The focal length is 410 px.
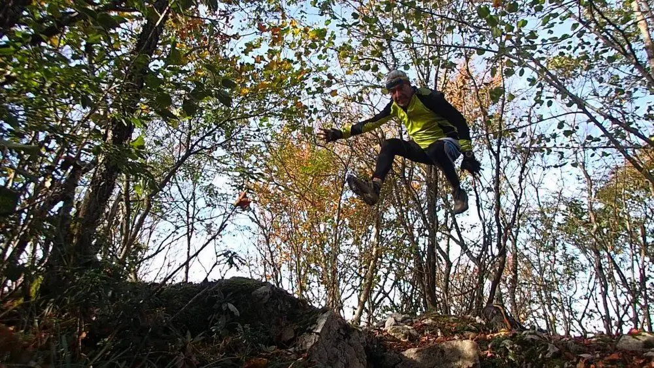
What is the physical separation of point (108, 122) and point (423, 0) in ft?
9.63

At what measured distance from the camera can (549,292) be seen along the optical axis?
44.7 ft

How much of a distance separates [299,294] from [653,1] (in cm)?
670

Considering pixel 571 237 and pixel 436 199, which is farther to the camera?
pixel 571 237

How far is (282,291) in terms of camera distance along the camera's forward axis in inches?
138

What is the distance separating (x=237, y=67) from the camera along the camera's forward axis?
17.7 feet

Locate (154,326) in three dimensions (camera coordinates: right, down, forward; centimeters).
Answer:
(-98, 81, 235)

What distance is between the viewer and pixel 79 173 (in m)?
2.33

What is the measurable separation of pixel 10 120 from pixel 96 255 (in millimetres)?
1057

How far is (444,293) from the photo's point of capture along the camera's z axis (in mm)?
5543

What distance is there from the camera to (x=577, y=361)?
3295 mm

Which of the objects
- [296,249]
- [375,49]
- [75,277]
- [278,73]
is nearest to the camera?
[75,277]

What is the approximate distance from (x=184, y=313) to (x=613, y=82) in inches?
206

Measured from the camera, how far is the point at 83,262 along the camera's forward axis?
7.29 ft

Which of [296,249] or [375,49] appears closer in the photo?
[375,49]

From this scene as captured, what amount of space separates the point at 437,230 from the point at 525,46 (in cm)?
348

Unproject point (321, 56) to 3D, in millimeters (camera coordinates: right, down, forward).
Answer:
(-76, -1748, 5676)

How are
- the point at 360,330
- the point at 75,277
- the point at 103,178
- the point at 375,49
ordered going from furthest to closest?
the point at 375,49 > the point at 360,330 > the point at 103,178 > the point at 75,277

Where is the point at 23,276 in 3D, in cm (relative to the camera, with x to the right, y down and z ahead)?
(-147, 44, 199)

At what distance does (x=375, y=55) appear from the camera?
435 cm

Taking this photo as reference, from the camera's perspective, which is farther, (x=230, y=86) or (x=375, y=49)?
(x=375, y=49)

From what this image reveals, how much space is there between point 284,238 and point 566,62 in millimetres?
6747

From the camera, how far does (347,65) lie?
6.38 meters
